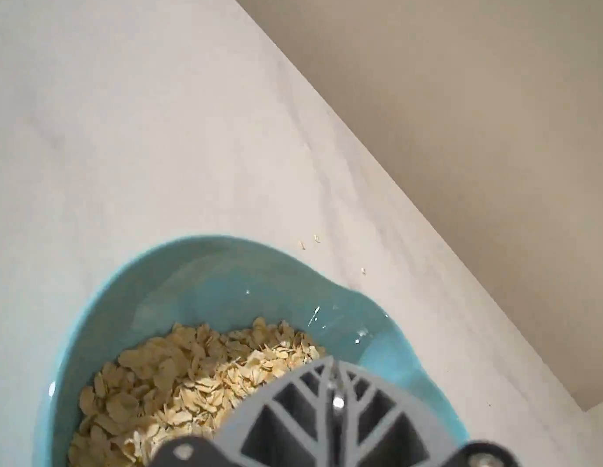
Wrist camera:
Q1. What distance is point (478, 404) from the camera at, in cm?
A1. 43.3 centimeters.

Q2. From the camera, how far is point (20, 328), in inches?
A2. 5.6 inches.

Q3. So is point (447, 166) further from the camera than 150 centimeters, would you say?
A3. Nope.

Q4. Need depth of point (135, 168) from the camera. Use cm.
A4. 25.2 centimeters.

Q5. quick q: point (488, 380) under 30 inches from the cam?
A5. Yep.

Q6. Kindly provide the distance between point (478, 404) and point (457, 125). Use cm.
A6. 66.1 centimeters.

